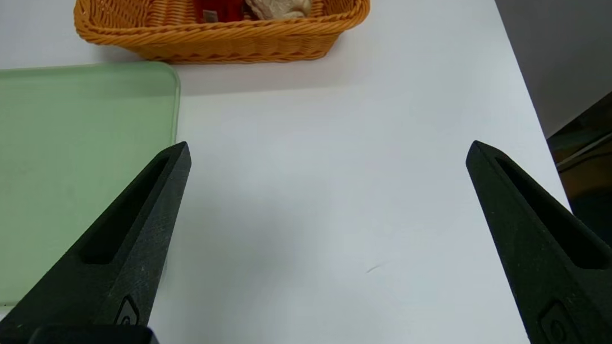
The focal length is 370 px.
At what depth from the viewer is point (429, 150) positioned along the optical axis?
395 mm

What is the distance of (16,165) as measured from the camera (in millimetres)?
379

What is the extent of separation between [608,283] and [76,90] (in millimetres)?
493

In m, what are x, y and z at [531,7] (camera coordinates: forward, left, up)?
(0.698, -0.429, 0.315)

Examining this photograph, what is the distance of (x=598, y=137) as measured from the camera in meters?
1.245

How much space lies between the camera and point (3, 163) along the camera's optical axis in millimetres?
379

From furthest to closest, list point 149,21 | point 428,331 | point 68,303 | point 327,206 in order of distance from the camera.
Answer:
point 149,21
point 327,206
point 428,331
point 68,303

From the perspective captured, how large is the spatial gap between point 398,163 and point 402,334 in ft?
0.546

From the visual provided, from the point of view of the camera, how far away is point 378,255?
34.9 cm

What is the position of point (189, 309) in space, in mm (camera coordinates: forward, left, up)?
(327, 106, -125)

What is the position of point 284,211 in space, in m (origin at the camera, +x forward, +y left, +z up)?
(0.365, 0.021, -0.040)

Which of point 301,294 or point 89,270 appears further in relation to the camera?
point 301,294

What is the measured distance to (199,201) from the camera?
1.208 feet

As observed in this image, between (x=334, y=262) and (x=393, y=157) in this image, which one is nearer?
(x=334, y=262)

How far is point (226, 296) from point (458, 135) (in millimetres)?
294

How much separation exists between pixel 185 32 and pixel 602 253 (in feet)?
1.163

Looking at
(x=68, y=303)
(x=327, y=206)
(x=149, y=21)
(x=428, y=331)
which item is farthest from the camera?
(x=149, y=21)

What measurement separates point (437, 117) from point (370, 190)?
0.120 m

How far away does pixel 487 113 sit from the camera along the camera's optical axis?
41.6cm

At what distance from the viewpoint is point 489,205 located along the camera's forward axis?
10.6 centimetres

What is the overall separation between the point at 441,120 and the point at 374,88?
8.4 centimetres

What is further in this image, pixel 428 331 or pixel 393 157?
pixel 393 157

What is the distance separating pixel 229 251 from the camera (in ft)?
1.144
